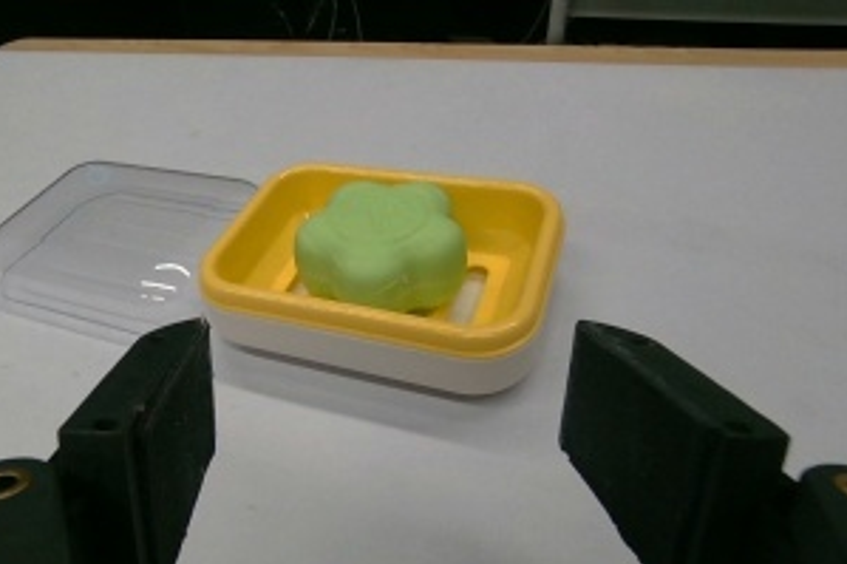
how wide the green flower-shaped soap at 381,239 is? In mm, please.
63 mm
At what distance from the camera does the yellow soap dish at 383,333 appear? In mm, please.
208 mm
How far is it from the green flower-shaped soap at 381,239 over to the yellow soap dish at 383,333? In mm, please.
36 mm
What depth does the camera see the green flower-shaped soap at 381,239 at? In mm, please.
220 mm
